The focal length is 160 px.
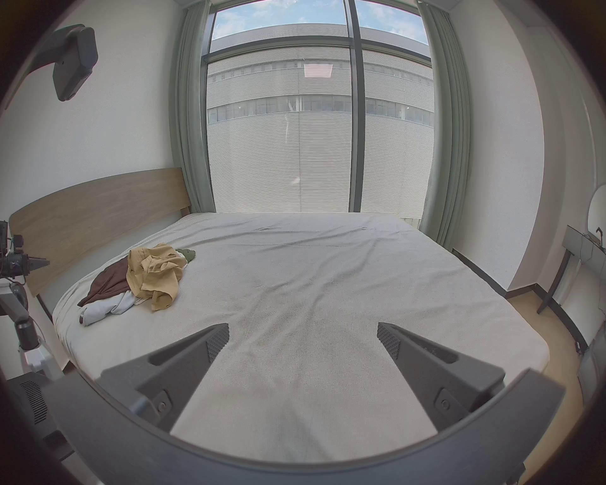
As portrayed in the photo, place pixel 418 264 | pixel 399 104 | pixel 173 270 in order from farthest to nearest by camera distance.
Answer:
pixel 399 104, pixel 418 264, pixel 173 270

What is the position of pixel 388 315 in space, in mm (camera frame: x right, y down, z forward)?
(229, 191, 382)

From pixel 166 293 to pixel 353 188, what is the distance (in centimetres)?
144.5

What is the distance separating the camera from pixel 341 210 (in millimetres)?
1517

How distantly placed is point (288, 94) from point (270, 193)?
0.922 meters

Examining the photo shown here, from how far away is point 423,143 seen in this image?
111.4 cm

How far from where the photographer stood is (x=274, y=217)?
1236mm

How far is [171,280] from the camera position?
46.7 cm

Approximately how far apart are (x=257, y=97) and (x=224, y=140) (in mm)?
497

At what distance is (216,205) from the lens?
151.4 cm

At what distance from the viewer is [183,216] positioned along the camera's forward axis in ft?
4.603

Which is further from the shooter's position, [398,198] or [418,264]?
[398,198]

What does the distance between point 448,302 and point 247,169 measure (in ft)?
5.386

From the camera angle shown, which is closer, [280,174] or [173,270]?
[173,270]

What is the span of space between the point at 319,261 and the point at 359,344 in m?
0.373

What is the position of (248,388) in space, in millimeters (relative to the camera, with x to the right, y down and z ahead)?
(-100, 271, 234)

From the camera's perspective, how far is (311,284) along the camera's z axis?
0.517 metres

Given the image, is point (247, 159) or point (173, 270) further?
point (247, 159)

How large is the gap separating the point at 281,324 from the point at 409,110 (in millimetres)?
1806

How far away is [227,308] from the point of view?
422 mm

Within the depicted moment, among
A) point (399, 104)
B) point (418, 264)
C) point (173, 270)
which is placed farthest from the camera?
point (399, 104)

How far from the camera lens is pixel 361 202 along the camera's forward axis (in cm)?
139.5

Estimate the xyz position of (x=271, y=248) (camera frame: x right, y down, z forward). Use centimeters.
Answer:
(-14.5, 2.2, 76.1)
